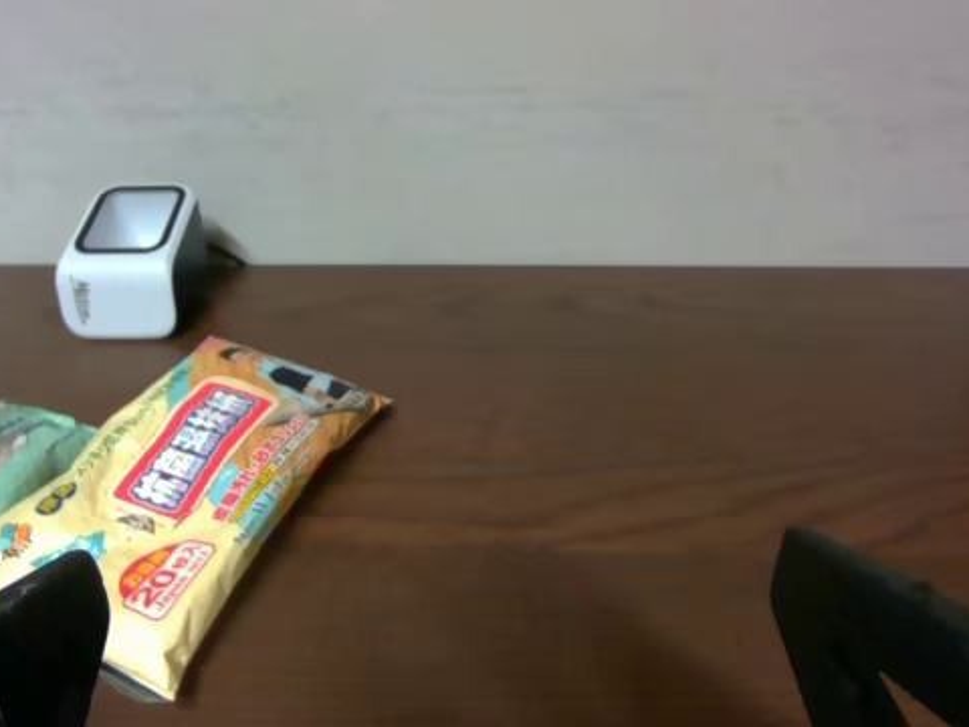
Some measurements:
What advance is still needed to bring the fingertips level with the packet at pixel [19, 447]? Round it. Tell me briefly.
Close to 0.21 meters.
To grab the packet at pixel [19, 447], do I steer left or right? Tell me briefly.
For the packet at pixel [19, 447], it's left.
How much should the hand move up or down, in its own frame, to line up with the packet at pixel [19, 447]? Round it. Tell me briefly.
You'd move 0.10 meters down.
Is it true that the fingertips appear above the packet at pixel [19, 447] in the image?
No.
